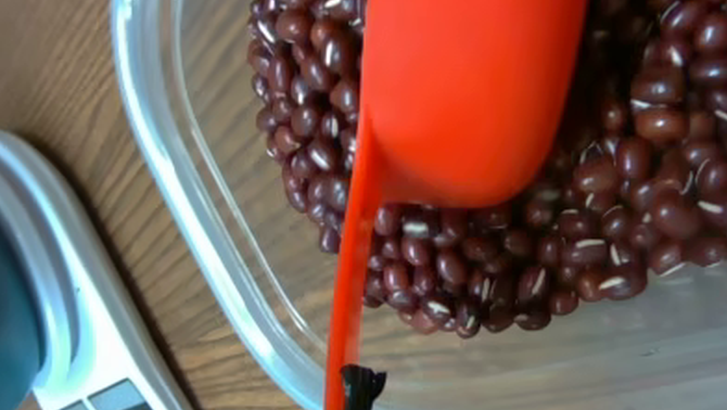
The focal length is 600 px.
<question>Quick one: depth of the spot at pixel (707, 394)? (in centimeters)</question>
<answer>14.6</answer>
<question>Which would the camera see as farther away: the spot at pixel (203, 108) or the spot at pixel (583, 99)?</question>
<answer>spot at pixel (203, 108)</answer>
<question>what depth is the spot at pixel (518, 407) at
(in centimeters)</question>
<answer>18.1</answer>
<question>The spot at pixel (243, 64) and the spot at pixel (518, 407): distance? (in centimeters)</question>
<answer>14.6</answer>
